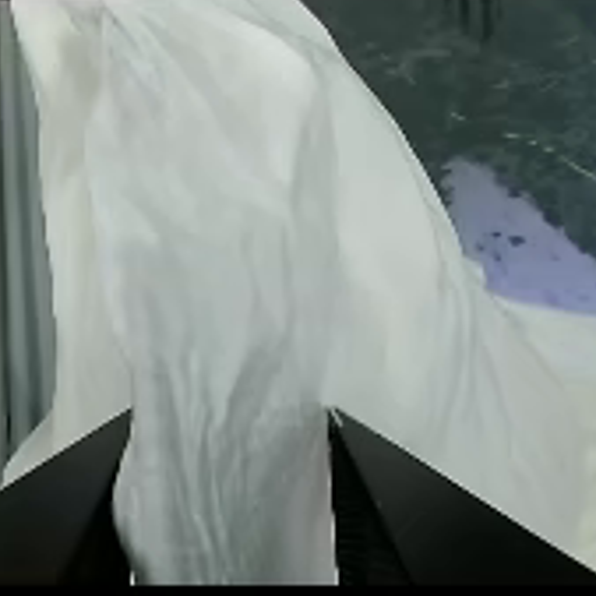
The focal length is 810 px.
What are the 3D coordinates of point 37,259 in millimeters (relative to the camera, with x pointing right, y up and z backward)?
(-188, 28, -571)

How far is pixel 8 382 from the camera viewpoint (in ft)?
1.634

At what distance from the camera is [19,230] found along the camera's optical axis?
1.959 feet

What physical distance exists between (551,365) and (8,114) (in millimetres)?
523

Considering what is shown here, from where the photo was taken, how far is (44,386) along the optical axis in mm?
490

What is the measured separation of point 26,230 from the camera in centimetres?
59.6

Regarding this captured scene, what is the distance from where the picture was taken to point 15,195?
2.054ft

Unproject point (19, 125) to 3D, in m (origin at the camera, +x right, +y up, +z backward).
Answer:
(-0.241, 0.150, -0.691)

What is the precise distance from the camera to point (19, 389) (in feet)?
1.615

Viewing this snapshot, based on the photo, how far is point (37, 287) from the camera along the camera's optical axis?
0.552 metres

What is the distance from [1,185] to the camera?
0.638 m

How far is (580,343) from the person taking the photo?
1.313ft

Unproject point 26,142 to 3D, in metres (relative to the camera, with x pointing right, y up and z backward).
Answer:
(-0.227, 0.130, -0.666)
